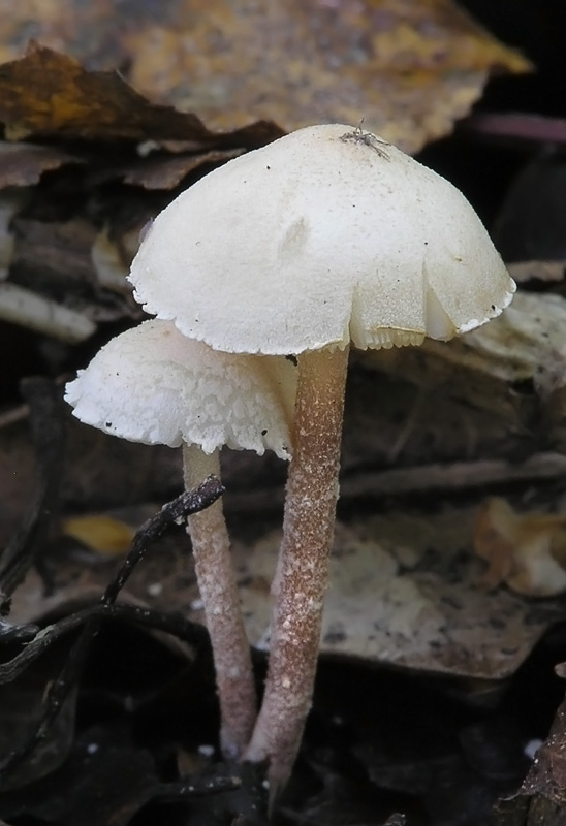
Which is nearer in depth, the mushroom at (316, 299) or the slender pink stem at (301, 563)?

That's the mushroom.

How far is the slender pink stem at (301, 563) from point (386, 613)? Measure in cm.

Close to 2.0 centimeters.

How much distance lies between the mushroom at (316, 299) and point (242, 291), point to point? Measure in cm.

Roughly 0.6 centimeters.

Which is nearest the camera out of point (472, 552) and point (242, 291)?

Point (242, 291) is the nearer one.

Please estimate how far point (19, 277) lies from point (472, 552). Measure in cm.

Estimated: 5.7 centimeters.

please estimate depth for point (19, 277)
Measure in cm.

Depth: 14.8 centimeters.

